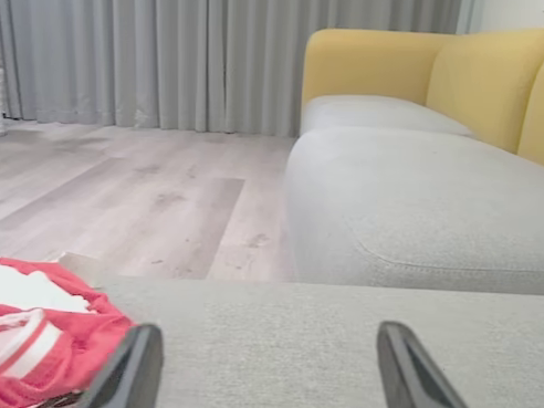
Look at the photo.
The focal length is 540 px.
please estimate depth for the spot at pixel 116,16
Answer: 374.5 centimeters
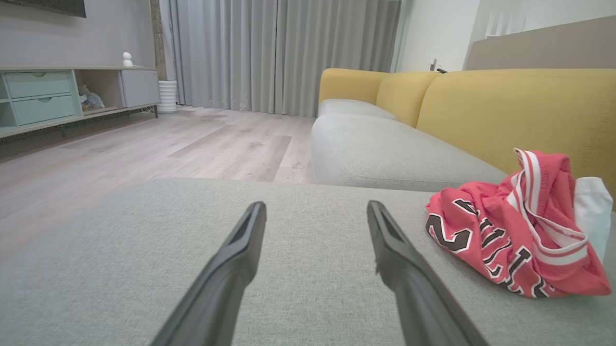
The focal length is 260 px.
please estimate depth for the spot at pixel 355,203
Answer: 40.1 centimeters
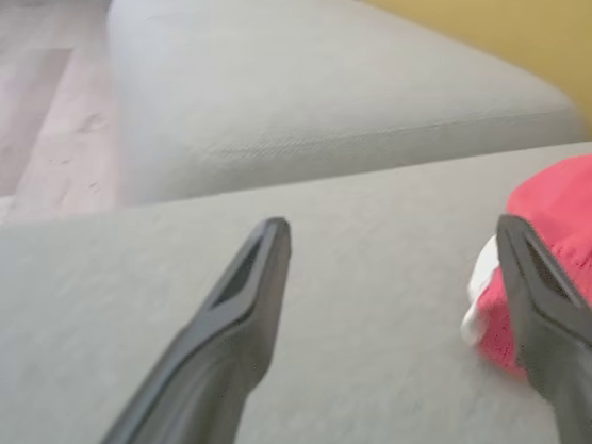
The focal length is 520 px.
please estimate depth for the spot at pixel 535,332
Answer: 7.7 centimeters
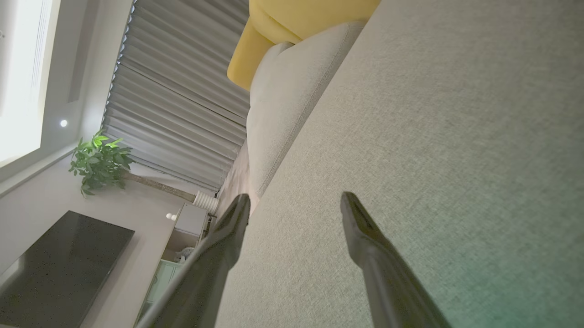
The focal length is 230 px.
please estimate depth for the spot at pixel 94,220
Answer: 248.7 centimeters
